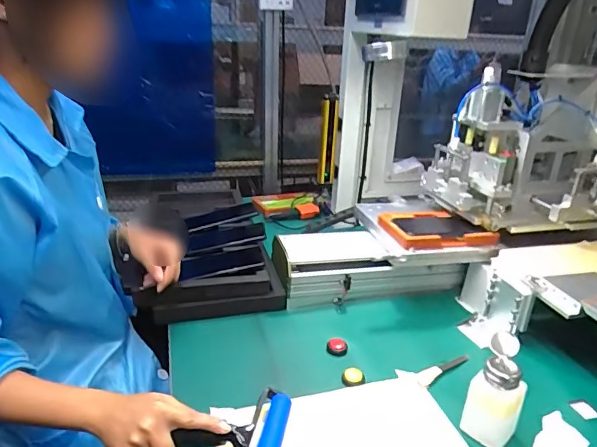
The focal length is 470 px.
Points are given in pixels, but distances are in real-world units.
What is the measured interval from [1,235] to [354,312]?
53.7 cm

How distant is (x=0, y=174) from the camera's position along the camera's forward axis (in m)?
0.519

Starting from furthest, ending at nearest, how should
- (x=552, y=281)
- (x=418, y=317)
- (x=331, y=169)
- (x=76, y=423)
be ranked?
(x=331, y=169)
(x=418, y=317)
(x=552, y=281)
(x=76, y=423)

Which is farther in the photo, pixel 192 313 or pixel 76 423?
pixel 192 313

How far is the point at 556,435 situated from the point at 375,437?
21.9cm

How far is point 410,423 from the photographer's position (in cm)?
63.4

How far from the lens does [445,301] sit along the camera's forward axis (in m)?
0.848

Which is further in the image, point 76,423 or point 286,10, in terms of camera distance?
point 286,10

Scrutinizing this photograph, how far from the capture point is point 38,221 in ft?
1.846

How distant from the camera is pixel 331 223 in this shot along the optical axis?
999 millimetres

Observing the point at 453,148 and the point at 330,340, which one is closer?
the point at 330,340

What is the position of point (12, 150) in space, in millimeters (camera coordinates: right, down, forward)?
(-333, -85, 546)

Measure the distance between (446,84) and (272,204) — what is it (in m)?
1.809

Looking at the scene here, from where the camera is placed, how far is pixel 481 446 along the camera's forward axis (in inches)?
22.35

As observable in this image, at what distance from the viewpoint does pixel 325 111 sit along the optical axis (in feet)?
3.203

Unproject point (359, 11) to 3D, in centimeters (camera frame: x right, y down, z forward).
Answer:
(11.5, -39.8, 88.2)

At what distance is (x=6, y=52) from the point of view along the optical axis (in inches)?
23.28

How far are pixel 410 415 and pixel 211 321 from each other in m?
0.341

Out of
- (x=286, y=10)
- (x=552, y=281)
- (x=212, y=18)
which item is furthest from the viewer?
(x=212, y=18)

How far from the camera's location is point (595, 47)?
3.017 feet

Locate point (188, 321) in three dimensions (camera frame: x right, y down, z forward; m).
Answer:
(-0.181, 0.161, 0.773)

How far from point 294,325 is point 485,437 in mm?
324

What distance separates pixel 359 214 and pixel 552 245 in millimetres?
356
